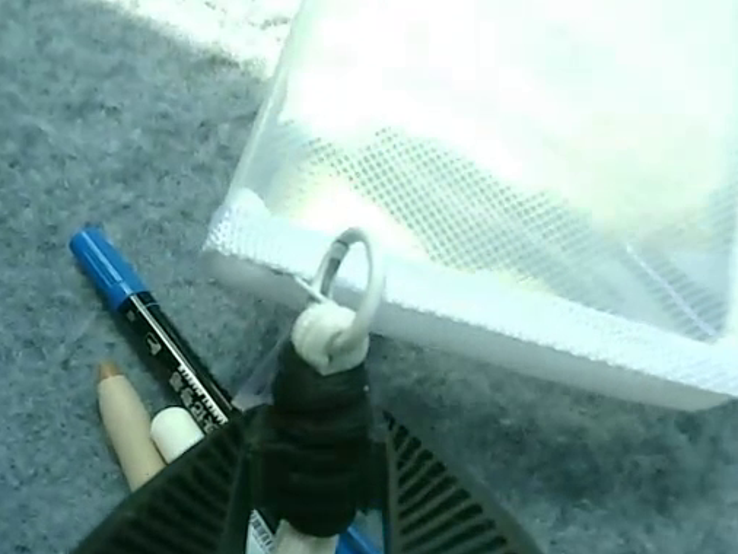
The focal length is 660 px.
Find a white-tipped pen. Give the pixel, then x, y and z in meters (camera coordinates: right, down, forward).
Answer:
[178, 433], at (-0.047, 0.039, 0.159)

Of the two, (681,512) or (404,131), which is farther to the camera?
(404,131)

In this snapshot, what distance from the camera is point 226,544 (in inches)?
3.54

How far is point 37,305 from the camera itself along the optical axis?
180 millimetres

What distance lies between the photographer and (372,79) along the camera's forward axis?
0.629 feet

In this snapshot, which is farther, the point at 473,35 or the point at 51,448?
the point at 473,35

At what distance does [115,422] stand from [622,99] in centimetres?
16.2

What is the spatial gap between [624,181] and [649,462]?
0.245 ft

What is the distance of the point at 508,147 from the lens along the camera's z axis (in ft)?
0.610

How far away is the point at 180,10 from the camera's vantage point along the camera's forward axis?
20.5 cm

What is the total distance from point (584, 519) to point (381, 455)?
0.249ft

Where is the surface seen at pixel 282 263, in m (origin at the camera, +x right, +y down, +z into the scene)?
(-0.017, -0.003, 0.126)

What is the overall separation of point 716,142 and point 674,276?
4.1cm

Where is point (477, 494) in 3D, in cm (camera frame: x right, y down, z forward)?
(1.6, 3.2, 9.7)

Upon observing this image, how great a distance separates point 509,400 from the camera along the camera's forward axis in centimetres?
16.7

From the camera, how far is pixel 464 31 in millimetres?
198

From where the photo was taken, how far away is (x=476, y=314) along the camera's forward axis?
136 mm

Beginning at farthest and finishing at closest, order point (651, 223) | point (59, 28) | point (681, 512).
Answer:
1. point (59, 28)
2. point (651, 223)
3. point (681, 512)
